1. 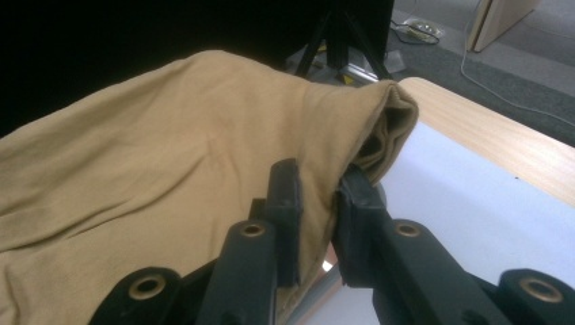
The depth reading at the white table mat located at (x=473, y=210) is 284 millimetres.
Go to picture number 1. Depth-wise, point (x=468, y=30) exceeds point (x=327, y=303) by 1353 millimetres.
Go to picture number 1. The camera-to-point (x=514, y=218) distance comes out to 274 millimetres.
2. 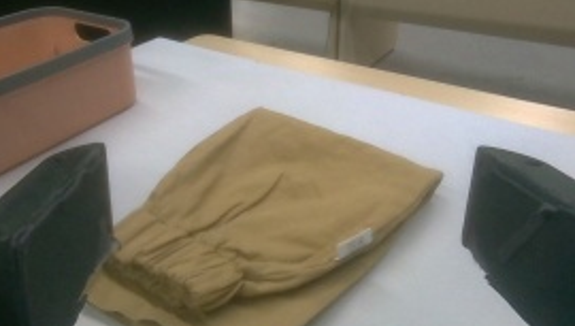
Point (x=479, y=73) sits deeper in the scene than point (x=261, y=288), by 1944 millimetres.
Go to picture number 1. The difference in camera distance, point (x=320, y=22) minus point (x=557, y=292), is 1250 millimetres.
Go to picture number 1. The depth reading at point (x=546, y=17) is 1596 millimetres.
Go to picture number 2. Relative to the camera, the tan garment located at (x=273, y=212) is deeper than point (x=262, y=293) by 62 millimetres.
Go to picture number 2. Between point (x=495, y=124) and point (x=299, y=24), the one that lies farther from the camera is point (x=299, y=24).
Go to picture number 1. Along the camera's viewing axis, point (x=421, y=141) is 344 millimetres out.
